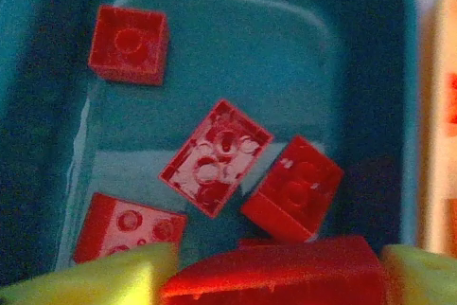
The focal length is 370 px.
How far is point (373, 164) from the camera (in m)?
0.17
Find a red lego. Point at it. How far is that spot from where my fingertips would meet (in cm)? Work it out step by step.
Where the fingertips would meet: pixel (278, 262), depth ≈ 9.3 cm
Red lego: pixel (273, 294), depth ≈ 7.6 cm
Ahead = object depth - fingertip depth = 7.6 - 9.3 = -1.7 cm
Right of the fingertips ≈ -0.1 cm
Down from the fingertips ≈ 0.0 cm
Distance = √(ahead² + right² + down²) = √((-1.7)² + (-0.1)² + 0.0²) = 1.7 cm
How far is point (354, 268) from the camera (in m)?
0.08
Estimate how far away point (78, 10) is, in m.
0.18
